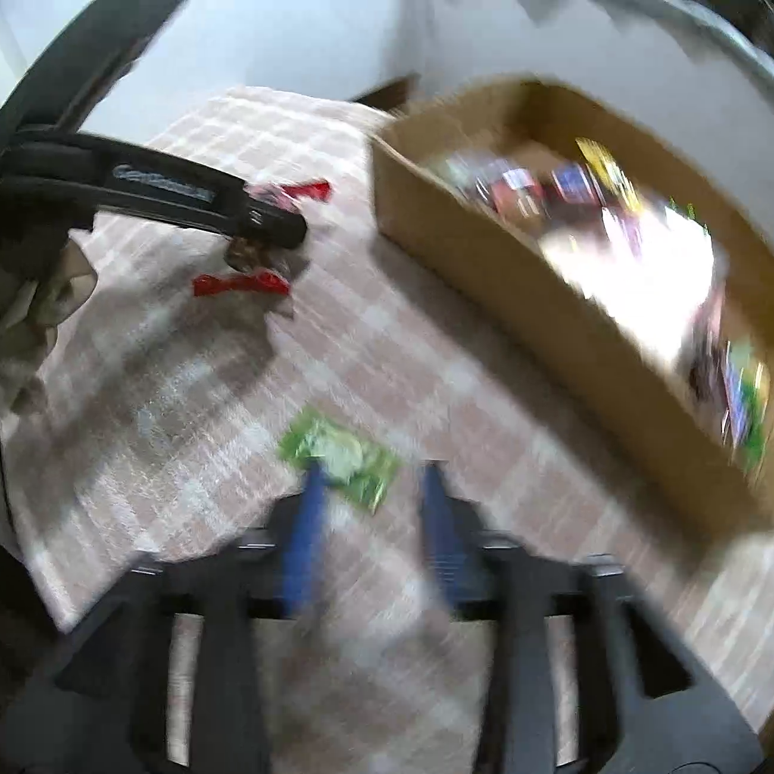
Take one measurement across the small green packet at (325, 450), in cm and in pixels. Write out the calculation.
Real size: about 4.9 cm
Edge pixels: (288, 430), (388, 485)
Size in the image = sqrt((388 - 288)^2 + (485 - 430)^2) = 114 px
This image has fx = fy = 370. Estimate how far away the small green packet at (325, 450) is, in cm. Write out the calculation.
Distance = focal length * real size / size in the image = 370 * 4.9 / 114 = 15.9 cm
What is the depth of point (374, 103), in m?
0.664
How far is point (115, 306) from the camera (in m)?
0.194
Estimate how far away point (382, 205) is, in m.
0.168
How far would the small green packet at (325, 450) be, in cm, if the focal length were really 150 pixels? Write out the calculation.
Distance = focal length * real size / size in the image = 150 * 4.9 / 114 = 6.4 cm
